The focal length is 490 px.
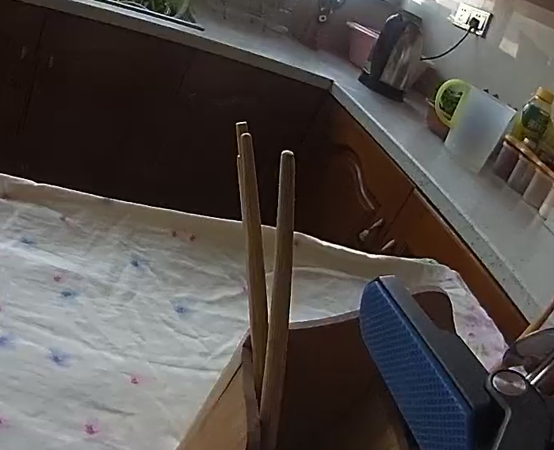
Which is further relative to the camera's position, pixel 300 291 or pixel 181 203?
pixel 181 203

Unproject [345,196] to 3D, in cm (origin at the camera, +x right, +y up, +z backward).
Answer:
(15.4, 5.9, -108.6)

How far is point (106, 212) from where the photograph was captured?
43.2 cm

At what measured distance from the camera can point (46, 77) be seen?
1008 mm

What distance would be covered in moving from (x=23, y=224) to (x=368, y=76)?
113.1 centimetres

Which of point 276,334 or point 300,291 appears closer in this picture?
point 276,334

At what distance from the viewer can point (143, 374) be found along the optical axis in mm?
331

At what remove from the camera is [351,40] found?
157.0 centimetres

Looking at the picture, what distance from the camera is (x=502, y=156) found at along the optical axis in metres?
1.09

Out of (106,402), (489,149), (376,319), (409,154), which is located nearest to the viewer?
(376,319)

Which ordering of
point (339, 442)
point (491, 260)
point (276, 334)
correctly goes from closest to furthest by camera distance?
point (276, 334) < point (339, 442) < point (491, 260)

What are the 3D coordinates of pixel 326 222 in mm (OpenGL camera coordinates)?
(114, 5, -1137)

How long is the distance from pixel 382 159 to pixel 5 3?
88.7cm

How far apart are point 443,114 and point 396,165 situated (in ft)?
0.69

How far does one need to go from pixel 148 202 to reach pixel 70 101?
0.35m

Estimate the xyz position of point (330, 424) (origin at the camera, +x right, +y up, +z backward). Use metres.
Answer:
(0.031, -0.101, -0.234)

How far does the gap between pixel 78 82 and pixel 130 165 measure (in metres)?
0.26

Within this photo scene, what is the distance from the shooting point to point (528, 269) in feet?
2.22

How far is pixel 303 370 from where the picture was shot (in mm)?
217

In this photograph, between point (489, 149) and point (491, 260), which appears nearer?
point (491, 260)

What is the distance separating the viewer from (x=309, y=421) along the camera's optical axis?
231 millimetres

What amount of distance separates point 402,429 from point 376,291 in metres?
0.12

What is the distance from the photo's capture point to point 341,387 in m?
0.23
